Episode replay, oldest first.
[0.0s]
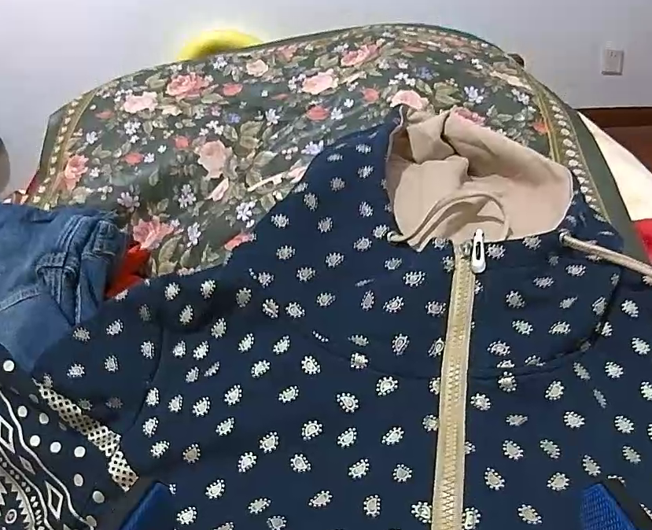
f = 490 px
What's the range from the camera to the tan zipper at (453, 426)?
9.3 inches.
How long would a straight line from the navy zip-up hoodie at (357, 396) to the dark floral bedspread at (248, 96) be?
20.1 inches.
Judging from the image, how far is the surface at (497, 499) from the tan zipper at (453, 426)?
1.9 inches.
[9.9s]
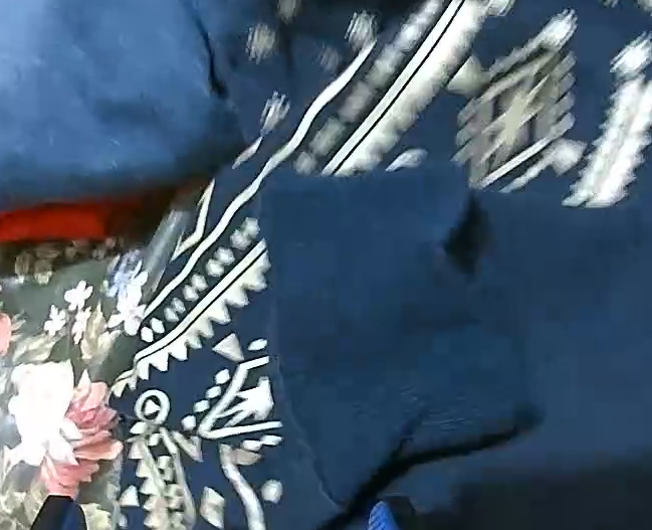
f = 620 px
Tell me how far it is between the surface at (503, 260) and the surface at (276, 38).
4.3 inches.
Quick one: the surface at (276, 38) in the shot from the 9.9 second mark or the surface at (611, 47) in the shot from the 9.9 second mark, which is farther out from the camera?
The surface at (276, 38) in the shot from the 9.9 second mark.
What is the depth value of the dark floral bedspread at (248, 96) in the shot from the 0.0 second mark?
25.5 inches.
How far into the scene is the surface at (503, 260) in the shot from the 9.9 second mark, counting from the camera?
6.2 inches.
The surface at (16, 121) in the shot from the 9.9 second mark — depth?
8.4 inches.
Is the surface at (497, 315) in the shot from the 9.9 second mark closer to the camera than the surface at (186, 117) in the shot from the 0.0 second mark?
Yes.
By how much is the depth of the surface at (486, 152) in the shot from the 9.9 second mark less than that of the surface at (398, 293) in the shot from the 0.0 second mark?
4.6 inches.
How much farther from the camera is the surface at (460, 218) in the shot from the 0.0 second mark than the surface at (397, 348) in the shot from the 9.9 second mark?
7.3 inches.
